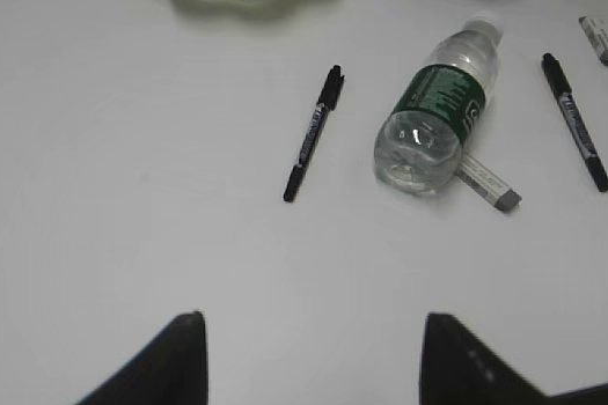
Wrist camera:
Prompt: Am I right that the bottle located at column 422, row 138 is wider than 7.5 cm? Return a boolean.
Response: False

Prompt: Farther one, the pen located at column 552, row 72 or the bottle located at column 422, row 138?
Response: The pen

